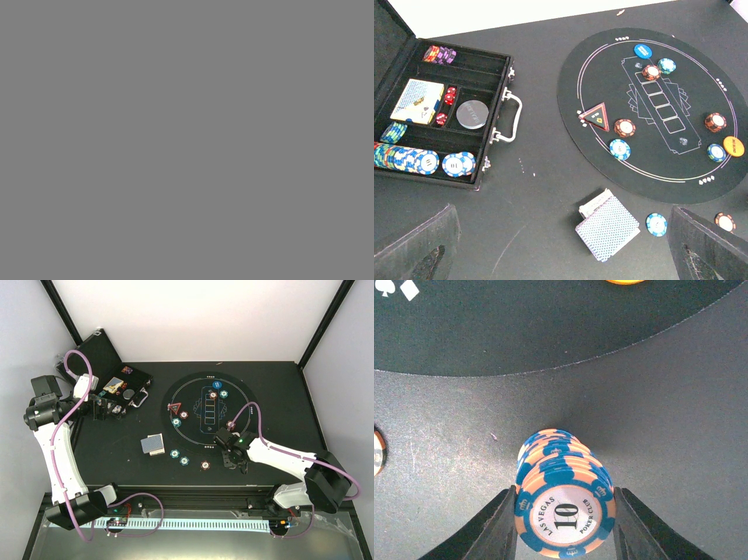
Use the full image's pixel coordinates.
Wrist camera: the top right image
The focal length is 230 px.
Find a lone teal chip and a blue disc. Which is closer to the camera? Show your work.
Lone teal chip: at (656, 224), depth ≈ 41.8 cm
Blue disc: at (642, 51), depth ≈ 60.2 cm
Depths: 41.8 < 60.2
Closer to the camera: lone teal chip
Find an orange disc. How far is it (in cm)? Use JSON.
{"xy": [733, 146], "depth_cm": 51.3}
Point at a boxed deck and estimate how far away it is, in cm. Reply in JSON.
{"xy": [418, 100], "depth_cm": 42.9}
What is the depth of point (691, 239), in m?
0.078
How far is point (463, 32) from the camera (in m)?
0.550
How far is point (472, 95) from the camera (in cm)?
46.8
